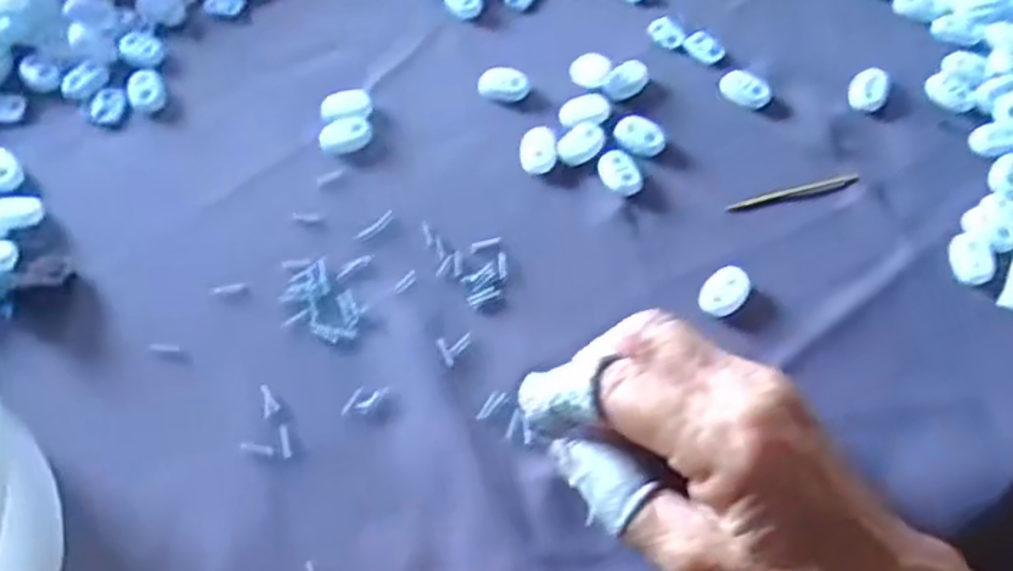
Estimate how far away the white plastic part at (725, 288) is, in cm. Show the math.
Edge pixels: (704, 312), (745, 271)
True size ≈ 2.3 cm
Size in the image = √((745 - 704)² + (312 - 271)²) = 58 px
Focal length ≈ 840 px
Depth = focal length × true size / size in the image = 840 × 2.3 / 58 = 33.3 cm
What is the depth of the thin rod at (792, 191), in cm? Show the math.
Edge pixels: (725, 210), (859, 178)
True size ≈ 5.9 cm
Size in the image = √((859 - 725)² + (210 - 178)²) = 138 px
Depth = focal length × true size / size in the image = 840 × 5.9 / 138 = 35.9 cm
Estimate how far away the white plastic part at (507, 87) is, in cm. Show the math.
Edge pixels: (477, 81), (531, 89)
True size ≈ 2.5 cm
Size in the image = √((531 - 477)² + (89 - 81)²) = 55 px
Depth = focal length × true size / size in the image = 840 × 2.5 / 55 = 38.2 cm
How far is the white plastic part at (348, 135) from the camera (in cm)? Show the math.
Edge pixels: (318, 139), (373, 130)
True size ≈ 2.5 cm
Size in the image = √((373 - 318)² + (139 - 130)²) = 56 px
Depth = focal length × true size / size in the image = 840 × 2.5 / 56 = 37.5 cm
